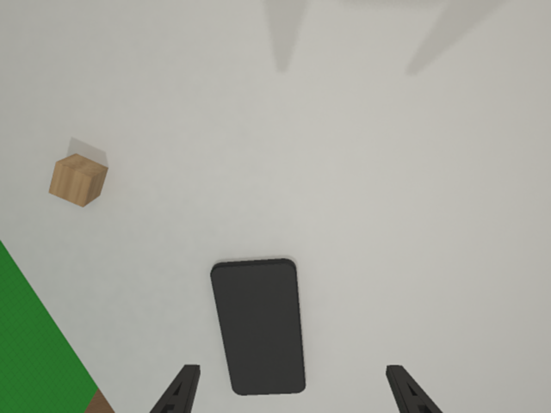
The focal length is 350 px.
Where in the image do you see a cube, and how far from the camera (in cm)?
(77, 180), 25.7 cm

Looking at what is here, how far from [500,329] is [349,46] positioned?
0.963 feet

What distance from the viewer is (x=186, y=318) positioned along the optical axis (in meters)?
0.337

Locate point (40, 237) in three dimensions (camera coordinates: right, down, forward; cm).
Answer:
(-20.8, 2.7, 30.7)

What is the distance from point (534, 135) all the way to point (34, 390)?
0.841 metres

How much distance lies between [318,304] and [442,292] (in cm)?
11.2

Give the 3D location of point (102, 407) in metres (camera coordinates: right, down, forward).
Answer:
(-0.846, 0.985, 1.701)

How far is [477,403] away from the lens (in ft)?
1.209

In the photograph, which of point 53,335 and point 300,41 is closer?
point 300,41

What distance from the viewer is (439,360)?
347 mm

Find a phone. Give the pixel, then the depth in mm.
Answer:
(260, 325), 327 mm

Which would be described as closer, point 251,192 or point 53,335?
point 251,192

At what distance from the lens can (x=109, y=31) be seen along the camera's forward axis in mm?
242

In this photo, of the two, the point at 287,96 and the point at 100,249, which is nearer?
the point at 287,96

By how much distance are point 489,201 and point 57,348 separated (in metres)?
0.811

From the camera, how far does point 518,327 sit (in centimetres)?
32.9

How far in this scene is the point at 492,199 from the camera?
281mm

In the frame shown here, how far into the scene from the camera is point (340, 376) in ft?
1.180

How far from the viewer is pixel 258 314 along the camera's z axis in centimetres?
32.2
